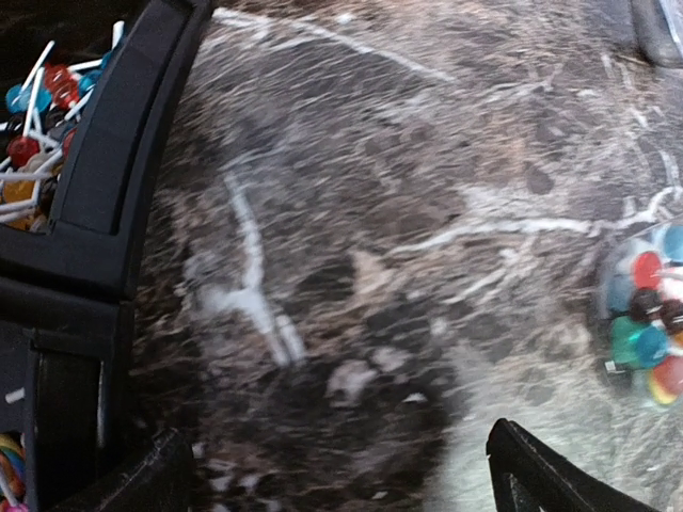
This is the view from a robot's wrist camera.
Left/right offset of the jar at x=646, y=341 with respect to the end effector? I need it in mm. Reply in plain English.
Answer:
The side offset from the fingertips to the jar at x=646, y=341 works out to 109 mm to the right.
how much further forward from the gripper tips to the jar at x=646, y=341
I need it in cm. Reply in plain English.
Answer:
The forward distance from the fingertips along the tool axis to the jar at x=646, y=341 is 1.3 cm.
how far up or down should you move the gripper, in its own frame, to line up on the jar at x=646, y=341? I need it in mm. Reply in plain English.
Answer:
The up/down move of the end effector in its own frame that lines it up with the jar at x=646, y=341 is 21 mm up.
